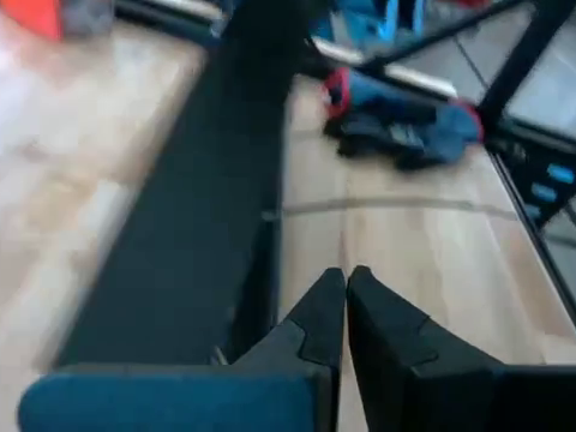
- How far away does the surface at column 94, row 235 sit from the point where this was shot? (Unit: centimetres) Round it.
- 30 cm.
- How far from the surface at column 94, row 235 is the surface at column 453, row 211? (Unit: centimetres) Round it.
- Roughly 36 cm in a straight line.
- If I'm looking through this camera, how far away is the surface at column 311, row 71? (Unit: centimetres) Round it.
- I'd say 59 cm.
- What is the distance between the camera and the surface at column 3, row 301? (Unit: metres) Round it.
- Somewhere near 0.25 m.
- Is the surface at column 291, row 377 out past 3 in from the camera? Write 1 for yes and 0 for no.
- 0
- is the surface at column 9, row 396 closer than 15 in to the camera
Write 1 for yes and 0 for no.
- 1
